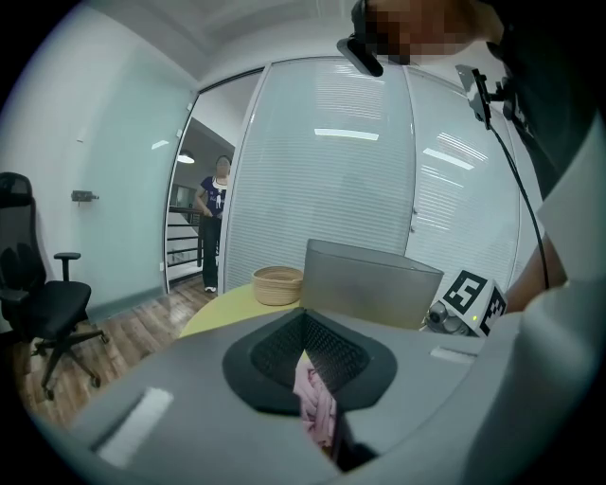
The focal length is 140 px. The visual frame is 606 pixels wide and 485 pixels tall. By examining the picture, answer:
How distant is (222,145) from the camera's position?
6.799ft

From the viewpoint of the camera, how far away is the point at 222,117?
5.549 ft

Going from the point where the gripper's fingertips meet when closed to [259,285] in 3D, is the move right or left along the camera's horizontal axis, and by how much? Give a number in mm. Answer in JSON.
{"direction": "left", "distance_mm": 154}

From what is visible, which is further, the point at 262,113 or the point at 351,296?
the point at 262,113

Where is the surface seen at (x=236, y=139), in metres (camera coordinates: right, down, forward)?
(-1.200, -1.825, 2.129)

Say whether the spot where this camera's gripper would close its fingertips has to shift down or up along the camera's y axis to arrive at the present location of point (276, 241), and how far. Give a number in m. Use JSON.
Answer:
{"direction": "up", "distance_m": 0.051}

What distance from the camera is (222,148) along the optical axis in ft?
7.201

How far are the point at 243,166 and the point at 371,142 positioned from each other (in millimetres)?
842

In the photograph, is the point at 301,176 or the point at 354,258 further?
the point at 301,176

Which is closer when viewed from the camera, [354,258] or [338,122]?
[354,258]

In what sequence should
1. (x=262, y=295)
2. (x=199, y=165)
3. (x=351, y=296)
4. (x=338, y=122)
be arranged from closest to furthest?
1. (x=351, y=296)
2. (x=262, y=295)
3. (x=338, y=122)
4. (x=199, y=165)

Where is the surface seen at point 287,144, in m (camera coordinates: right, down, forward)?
(-0.099, -0.619, 0.815)

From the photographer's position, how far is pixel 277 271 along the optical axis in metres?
0.617

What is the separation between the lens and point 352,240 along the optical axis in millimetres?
778

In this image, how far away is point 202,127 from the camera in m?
1.504

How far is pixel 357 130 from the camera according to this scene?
71.8cm

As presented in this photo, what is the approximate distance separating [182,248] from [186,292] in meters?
0.686

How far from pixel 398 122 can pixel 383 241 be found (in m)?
0.776

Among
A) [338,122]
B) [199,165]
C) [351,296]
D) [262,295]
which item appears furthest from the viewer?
[199,165]

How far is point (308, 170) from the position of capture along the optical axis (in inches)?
31.58

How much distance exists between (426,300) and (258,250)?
34.25 inches

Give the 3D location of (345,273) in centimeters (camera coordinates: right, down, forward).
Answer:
(8.6, 6.6, 28.0)

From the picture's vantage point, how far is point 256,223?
2.940 feet

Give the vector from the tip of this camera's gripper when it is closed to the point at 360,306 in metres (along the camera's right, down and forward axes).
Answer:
(0.117, 0.090, 0.174)

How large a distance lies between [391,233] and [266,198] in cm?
77.4

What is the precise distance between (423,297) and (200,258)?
8.748 feet

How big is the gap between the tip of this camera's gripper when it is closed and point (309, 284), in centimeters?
19.4
